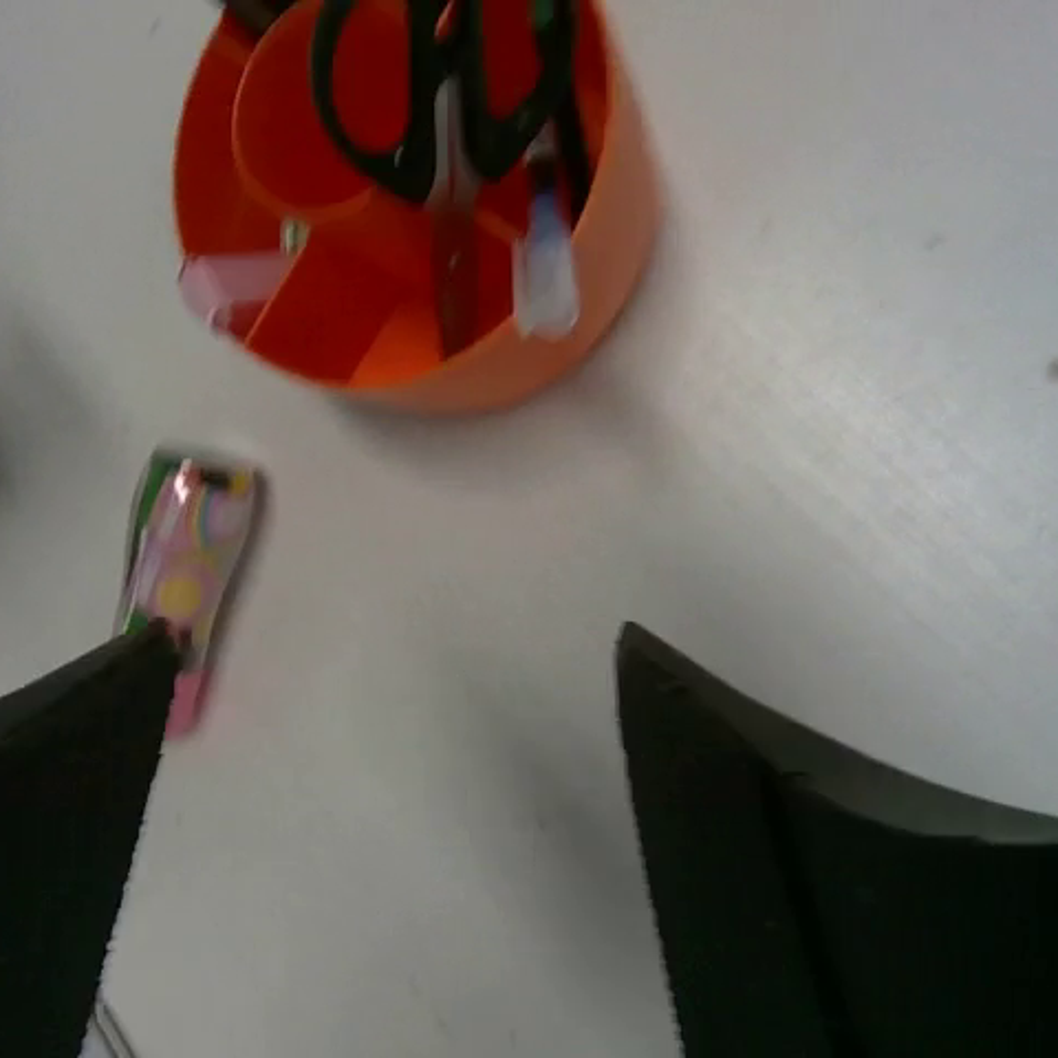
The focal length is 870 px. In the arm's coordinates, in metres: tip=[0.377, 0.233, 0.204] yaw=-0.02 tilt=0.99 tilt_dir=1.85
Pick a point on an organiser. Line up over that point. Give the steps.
Organiser: at (349, 325)
Spot straight below the gripper: (618, 607)
Offset right in the image ≈ -0.085 m
Offset up in the image ≈ 0.101 m
Image right, in the arm's axes = (cos(yaw), sin(yaw)) = (cos(-0.02), sin(-0.02)) = (1.000, -0.020)
Image up, in the arm's axes = (-sin(yaw), cos(yaw)) = (0.020, 1.000)
Move = offset right * image right + offset up * image up = -0.085 * (1.000, -0.020) + 0.101 * (0.020, 1.000) = (-0.083, 0.103) m
New position = tip + move = (0.377, 0.233) + (-0.083, 0.103) = (0.294, 0.336) m
Distance to move = sqrt((-0.083)^2 + 0.103^2) = 0.132 m
Already lined up (within 0.02 m)? 0.132 >= 0.02, so no
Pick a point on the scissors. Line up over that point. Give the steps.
Scissors: at (457, 144)
Spot straight below the gripper: (618, 607)
Offset right in the image ≈ -0.017 m
Offset up in the image ≈ 0.125 m
Image right, in the arm's axes = (cos(yaw), sin(yaw)) = (cos(-0.02), sin(-0.02)) = (1.000, -0.020)
Image up, in the arm's axes = (-sin(yaw), cos(yaw)) = (0.020, 1.000)
Move = offset right * image right + offset up * image up = -0.017 * (1.000, -0.020) + 0.125 * (0.020, 1.000) = (-0.015, 0.125) m
New position = tip + move = (0.377, 0.233) + (-0.015, 0.125) = (0.362, 0.358) m
Distance to move = sqrt((-0.015)^2 + 0.125^2) = 0.126 m
Already lined up (within 0.02 m)? 0.126 >= 0.02, so no
